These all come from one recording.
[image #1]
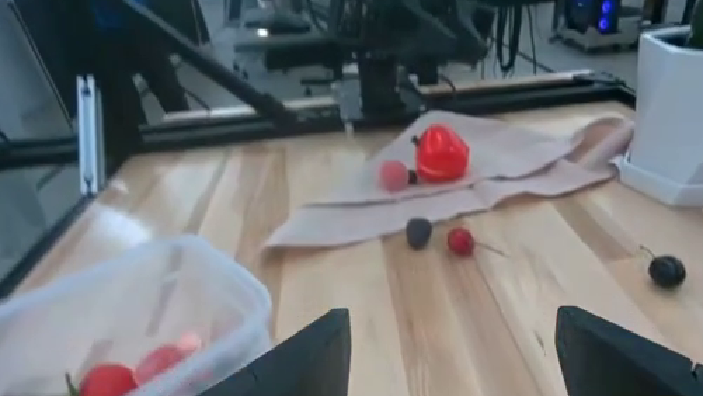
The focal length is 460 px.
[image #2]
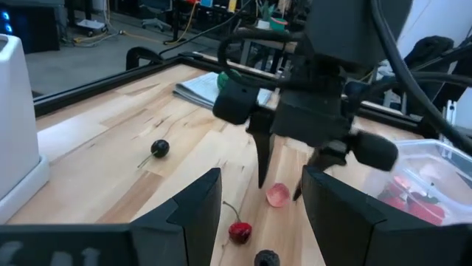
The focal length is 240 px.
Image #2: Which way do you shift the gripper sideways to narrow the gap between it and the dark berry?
left

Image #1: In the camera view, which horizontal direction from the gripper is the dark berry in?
right

